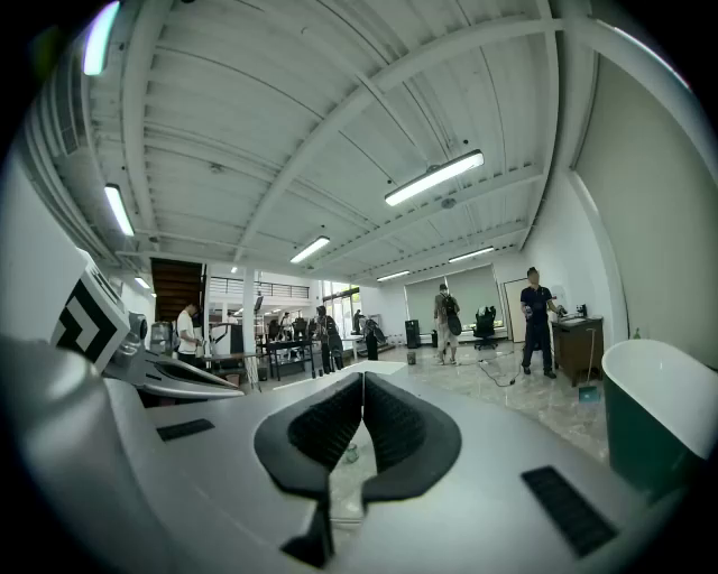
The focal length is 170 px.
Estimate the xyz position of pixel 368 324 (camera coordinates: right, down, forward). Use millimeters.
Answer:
(144, 1049, 4770)

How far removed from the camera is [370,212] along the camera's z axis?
276.2 cm

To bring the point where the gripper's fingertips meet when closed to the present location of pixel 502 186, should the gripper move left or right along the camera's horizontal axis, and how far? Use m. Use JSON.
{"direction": "right", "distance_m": 2.000}

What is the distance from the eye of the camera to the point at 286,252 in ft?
12.338

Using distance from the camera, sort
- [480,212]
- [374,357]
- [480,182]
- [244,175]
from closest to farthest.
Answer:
[244,175]
[480,182]
[480,212]
[374,357]

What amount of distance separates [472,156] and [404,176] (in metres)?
0.941

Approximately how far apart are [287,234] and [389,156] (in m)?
2.331

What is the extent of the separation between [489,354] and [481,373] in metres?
1.410

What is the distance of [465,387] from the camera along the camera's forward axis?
2193 millimetres

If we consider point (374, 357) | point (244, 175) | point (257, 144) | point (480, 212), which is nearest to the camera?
point (257, 144)

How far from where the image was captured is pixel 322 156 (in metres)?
1.629

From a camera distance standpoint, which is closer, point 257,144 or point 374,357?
point 257,144

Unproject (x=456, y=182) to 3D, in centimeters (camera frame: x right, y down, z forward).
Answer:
(138.1, -158.4, 210.5)

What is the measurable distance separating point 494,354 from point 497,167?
400.2 centimetres

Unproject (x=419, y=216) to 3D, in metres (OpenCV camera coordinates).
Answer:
(0.937, -1.203, 2.664)

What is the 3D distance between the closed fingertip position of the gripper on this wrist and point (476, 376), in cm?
347.5

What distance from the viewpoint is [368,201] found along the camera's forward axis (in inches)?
97.91

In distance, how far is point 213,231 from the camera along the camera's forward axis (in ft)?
8.131

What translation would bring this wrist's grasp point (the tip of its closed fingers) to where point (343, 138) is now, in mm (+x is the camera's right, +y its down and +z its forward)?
(-201, -1636, 1333)

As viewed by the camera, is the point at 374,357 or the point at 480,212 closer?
the point at 480,212

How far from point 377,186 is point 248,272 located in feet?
11.595

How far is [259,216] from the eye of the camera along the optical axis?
7.039 feet

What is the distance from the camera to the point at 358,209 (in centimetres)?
265.3

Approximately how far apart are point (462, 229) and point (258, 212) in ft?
13.502

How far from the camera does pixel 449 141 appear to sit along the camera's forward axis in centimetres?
147.8

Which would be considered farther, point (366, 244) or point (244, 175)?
point (366, 244)

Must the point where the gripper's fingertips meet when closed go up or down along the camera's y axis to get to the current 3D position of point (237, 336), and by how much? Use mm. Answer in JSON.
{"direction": "down", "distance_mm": 1130}
